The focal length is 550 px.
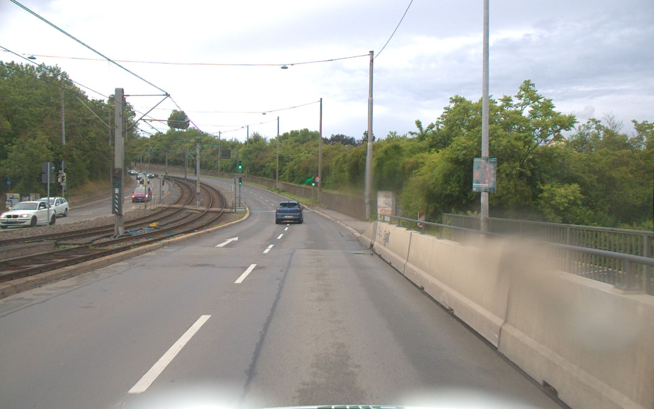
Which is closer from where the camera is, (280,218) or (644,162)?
(644,162)

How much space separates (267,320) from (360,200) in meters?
35.2

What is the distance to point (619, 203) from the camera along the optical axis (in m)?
26.3

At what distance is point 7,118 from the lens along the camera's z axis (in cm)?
6852

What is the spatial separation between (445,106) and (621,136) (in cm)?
1147

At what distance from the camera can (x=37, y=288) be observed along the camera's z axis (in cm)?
952

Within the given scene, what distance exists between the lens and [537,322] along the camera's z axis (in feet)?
17.0

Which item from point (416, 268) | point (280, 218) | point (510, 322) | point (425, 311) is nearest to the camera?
point (510, 322)

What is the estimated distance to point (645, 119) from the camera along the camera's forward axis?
31554 mm

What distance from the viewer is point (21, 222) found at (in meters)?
30.8

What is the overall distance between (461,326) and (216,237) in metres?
16.5

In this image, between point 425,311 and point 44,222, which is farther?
point 44,222

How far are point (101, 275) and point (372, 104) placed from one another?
94.1ft

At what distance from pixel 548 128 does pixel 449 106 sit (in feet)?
13.1

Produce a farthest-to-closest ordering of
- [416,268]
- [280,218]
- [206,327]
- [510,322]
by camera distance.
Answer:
1. [280,218]
2. [416,268]
3. [206,327]
4. [510,322]

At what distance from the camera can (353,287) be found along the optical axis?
10.0 metres

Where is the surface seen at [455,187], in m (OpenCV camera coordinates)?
(5.39, -0.59, 24.11)

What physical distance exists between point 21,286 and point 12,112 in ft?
239

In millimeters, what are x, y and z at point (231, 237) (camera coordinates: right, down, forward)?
(-4060, 1399, 22198)

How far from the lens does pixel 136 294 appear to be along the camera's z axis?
891 cm

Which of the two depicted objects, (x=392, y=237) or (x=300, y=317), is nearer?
(x=300, y=317)

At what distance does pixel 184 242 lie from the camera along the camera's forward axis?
62.9 feet

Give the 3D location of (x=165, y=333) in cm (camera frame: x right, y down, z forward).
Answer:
(-194, 147, 638)
